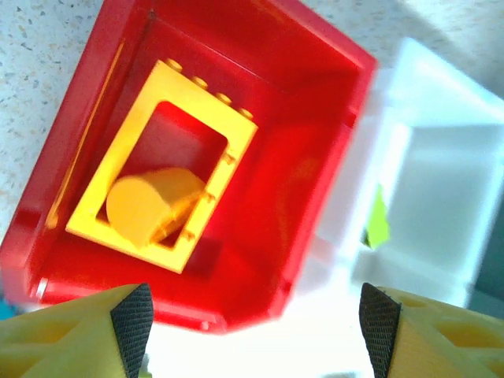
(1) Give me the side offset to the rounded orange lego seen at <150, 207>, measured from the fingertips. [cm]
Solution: left 5.3
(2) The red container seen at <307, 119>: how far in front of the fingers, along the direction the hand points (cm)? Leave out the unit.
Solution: 11.0
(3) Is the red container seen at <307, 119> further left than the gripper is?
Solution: No.
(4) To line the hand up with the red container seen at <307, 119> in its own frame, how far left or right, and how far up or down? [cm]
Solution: right 2.9 and up 2.8
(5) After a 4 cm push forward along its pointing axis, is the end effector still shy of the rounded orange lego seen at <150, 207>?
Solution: Yes.
